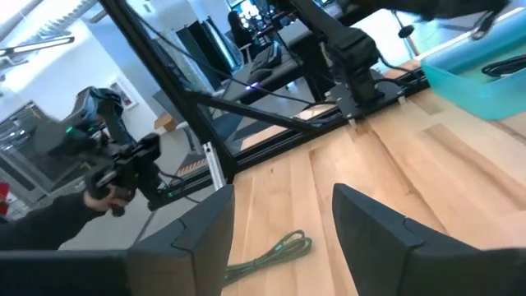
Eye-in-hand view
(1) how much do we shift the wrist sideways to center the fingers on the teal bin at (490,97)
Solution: right 30.9 centimeters
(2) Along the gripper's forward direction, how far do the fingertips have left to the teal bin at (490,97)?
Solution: roughly 27.4 centimeters
